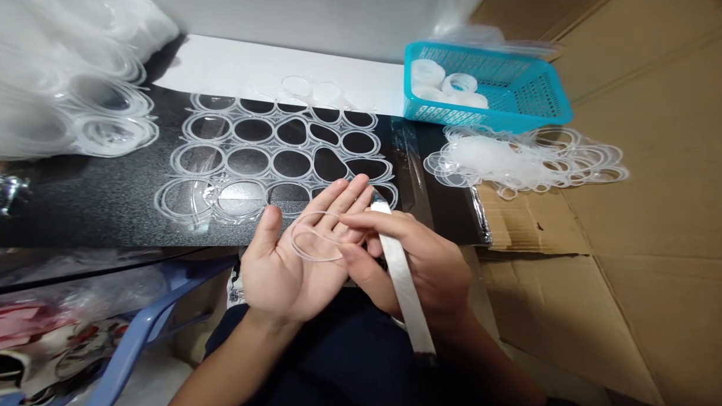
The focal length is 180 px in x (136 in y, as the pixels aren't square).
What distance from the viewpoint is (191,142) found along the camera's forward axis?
0.229 m

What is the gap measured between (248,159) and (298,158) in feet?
0.231

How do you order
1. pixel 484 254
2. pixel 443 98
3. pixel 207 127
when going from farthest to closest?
1. pixel 484 254
2. pixel 443 98
3. pixel 207 127

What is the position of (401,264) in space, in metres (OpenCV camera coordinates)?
(0.026, 0.054, 0.128)

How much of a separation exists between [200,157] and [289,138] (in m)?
0.130

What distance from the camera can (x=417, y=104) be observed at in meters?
0.296

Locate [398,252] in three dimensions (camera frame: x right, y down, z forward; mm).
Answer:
(24, 44, 128)

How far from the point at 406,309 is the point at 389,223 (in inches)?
2.97

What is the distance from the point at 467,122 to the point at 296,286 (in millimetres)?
417

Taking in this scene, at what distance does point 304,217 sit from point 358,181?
2.74 inches

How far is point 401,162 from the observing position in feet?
1.021

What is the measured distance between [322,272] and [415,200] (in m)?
0.196

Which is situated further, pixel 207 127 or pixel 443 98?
pixel 443 98

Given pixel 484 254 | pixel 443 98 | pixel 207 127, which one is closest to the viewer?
pixel 207 127

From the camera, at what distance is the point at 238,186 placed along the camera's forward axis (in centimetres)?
22.9

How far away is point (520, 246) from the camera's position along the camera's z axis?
0.312m

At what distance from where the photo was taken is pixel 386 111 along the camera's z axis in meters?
0.338

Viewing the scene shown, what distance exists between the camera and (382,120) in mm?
333

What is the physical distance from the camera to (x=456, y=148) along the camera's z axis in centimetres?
32.8

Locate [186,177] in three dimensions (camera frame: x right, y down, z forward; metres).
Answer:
(-0.233, -0.046, 0.216)

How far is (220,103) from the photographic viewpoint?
25.5 cm

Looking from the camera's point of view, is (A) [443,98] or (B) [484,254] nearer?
(A) [443,98]
